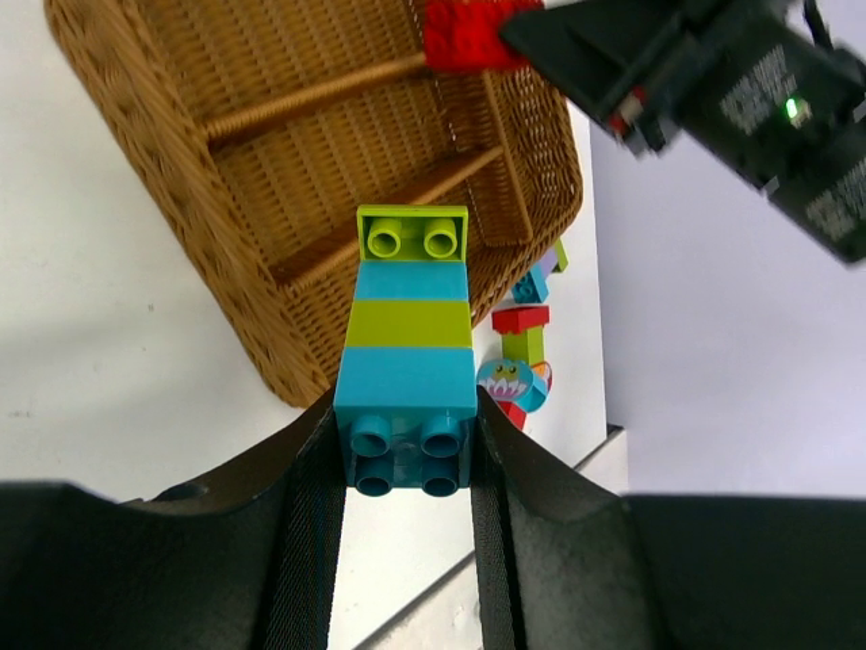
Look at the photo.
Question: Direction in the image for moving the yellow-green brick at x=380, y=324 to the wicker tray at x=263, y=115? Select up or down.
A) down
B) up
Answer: B) up

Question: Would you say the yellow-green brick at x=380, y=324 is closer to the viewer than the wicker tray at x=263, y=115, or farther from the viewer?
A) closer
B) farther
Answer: A) closer

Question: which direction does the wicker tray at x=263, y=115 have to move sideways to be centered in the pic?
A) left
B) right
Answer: B) right

